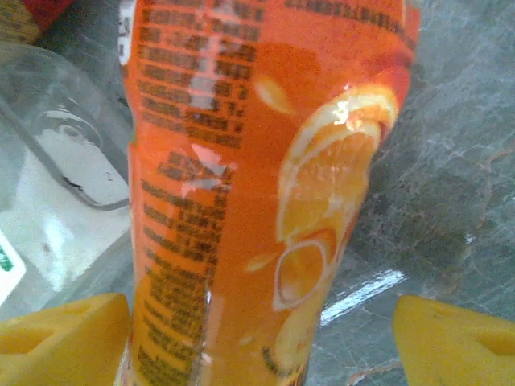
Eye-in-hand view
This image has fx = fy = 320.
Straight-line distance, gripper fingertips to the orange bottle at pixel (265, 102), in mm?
66
